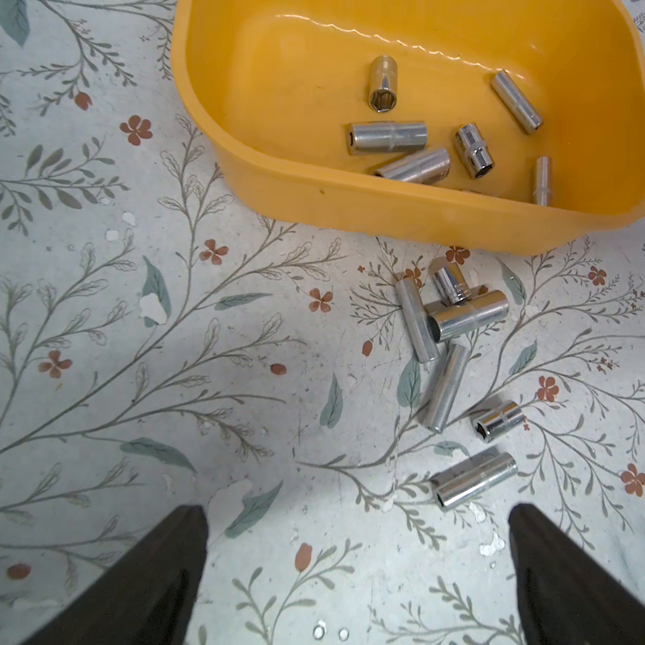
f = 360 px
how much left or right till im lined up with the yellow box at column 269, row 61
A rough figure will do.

6 centimetres to the left

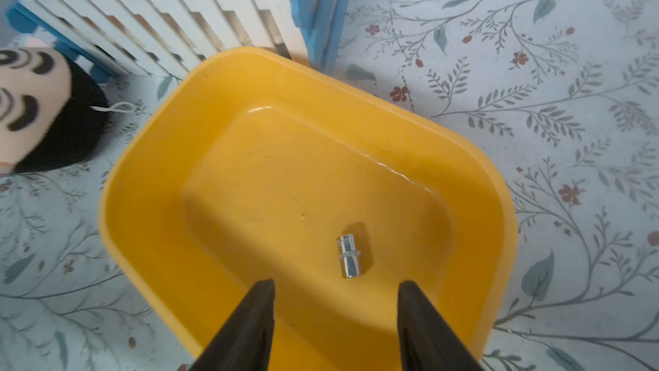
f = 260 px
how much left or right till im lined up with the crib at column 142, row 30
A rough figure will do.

18 centimetres to the left

